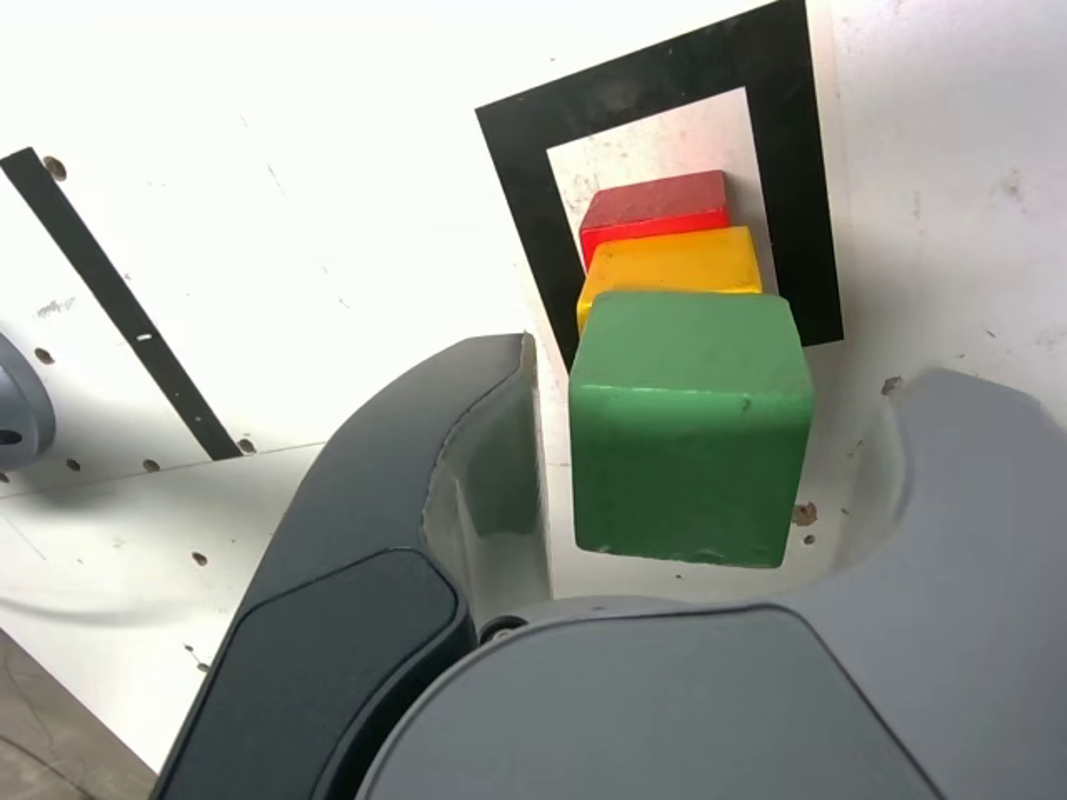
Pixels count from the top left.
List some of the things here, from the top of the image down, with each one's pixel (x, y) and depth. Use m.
- red block: [694, 202]; 0.178 m
- yellow block: [722, 260]; 0.152 m

